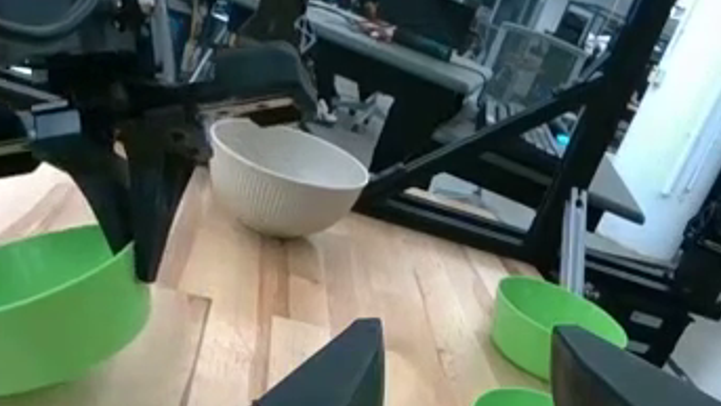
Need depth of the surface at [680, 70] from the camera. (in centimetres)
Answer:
325.3 cm
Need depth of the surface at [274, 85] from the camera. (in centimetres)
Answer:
34.8 cm
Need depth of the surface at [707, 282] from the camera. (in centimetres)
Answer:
86.1 cm
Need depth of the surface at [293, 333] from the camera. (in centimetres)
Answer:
49.9 cm
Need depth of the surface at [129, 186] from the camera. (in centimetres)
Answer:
34.0 cm
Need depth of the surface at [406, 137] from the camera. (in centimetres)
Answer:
106.5 cm
